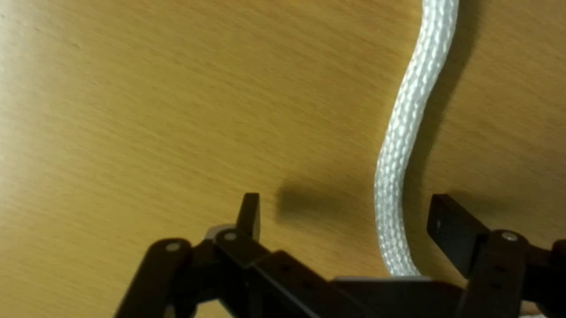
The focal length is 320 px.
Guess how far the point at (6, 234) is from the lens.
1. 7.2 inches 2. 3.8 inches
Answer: 1
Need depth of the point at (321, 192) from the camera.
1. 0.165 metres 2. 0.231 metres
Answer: 1
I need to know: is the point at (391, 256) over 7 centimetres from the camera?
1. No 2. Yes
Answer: 2
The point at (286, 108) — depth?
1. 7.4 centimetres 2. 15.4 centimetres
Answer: 2
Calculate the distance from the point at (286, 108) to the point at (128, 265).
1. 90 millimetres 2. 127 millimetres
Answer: 2
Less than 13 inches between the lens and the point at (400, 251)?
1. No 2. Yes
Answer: 2
